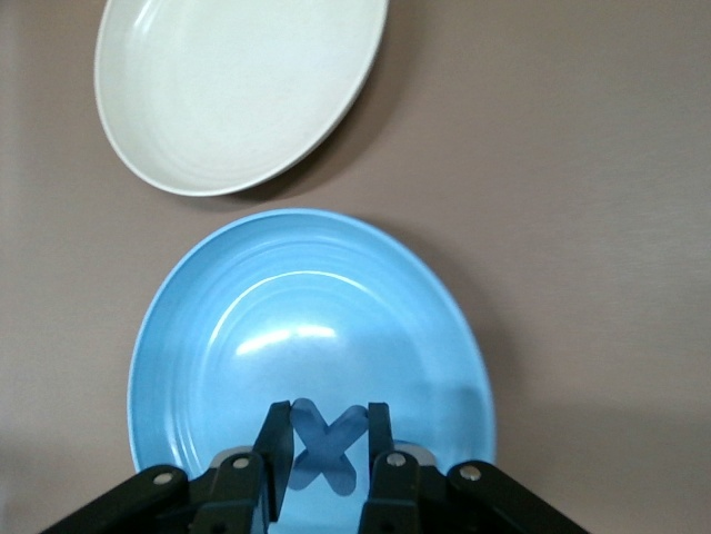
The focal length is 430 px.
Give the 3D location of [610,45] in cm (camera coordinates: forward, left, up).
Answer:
(19.9, -11.8, 10.4)

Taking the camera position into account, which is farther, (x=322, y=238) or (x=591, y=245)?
(x=322, y=238)

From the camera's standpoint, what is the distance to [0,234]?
0.353 meters

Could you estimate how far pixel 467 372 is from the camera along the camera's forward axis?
18.9 centimetres

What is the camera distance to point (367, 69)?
8.58 inches

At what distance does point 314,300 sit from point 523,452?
0.126 meters

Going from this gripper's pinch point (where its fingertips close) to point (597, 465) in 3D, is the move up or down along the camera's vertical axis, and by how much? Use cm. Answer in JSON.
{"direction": "down", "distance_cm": 2.7}

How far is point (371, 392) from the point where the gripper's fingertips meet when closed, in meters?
0.057

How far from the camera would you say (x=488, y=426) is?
0.581 feet

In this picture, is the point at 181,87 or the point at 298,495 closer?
the point at 298,495

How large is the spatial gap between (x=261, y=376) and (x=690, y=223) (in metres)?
0.221

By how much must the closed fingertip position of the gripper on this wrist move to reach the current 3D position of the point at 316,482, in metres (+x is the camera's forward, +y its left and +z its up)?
(0.059, 0.011, -0.052)

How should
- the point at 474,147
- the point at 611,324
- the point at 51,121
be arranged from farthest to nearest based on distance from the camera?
the point at 51,121 > the point at 474,147 > the point at 611,324

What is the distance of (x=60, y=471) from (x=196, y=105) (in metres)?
0.277

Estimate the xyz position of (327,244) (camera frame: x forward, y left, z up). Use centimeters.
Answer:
(22.4, 1.6, 1.3)

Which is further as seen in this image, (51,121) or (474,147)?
(51,121)

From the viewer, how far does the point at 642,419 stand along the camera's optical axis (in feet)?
0.600

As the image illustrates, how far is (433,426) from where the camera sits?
0.201m

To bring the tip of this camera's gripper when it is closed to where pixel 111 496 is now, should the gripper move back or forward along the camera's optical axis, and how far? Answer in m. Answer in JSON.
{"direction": "back", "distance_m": 0.062}

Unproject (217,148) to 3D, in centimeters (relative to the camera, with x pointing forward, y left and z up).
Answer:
(27.2, 9.0, 7.6)

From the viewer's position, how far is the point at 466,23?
0.735 feet

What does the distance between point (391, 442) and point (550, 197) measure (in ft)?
0.456

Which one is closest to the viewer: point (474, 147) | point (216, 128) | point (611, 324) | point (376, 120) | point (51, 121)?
point (611, 324)

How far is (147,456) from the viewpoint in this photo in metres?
0.246

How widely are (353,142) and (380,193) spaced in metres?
0.034

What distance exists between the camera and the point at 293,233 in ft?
0.744

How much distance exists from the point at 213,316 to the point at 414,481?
17.9 cm
